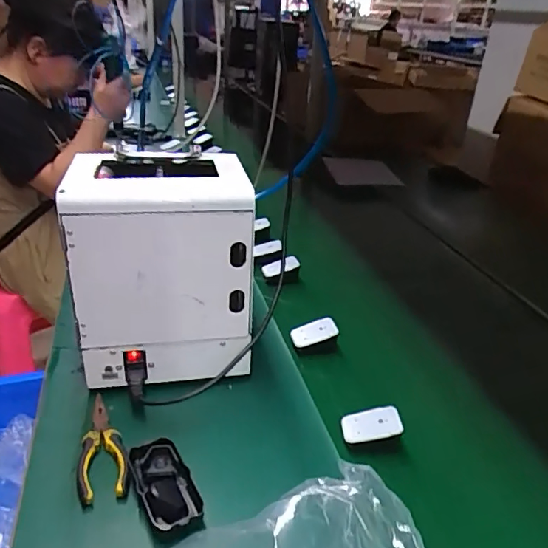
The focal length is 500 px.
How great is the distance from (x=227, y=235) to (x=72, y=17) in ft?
2.723

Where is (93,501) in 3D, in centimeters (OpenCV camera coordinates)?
(-18.7, 23.5, 51.5)

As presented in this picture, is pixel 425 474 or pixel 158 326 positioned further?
pixel 425 474

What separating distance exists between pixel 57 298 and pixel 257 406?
79.3 cm

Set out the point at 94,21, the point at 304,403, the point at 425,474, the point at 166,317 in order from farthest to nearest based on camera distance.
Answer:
the point at 425,474 → the point at 94,21 → the point at 304,403 → the point at 166,317

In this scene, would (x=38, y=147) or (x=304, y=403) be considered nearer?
(x=304, y=403)

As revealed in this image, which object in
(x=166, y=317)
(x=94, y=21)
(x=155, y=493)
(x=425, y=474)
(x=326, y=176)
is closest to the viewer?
(x=155, y=493)

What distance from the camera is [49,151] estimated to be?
1.164 m

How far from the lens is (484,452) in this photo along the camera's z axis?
1.236 metres

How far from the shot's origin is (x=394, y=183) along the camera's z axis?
144.3 centimetres

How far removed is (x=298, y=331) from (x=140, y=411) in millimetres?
267

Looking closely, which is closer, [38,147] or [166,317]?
[166,317]

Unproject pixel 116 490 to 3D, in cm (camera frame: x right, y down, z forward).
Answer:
(-16.2, 22.3, 51.3)

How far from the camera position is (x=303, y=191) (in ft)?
5.053

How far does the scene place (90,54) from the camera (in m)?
1.143

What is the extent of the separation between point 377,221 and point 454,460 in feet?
2.346

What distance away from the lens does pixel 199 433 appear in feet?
2.035

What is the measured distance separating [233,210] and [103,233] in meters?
0.144

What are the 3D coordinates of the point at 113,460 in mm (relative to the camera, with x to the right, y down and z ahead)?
(-179, 207, 554)

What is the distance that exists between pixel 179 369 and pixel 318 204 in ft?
3.355

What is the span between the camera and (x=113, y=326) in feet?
1.986

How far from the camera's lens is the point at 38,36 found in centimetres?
115.4

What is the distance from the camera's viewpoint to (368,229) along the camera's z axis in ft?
5.174
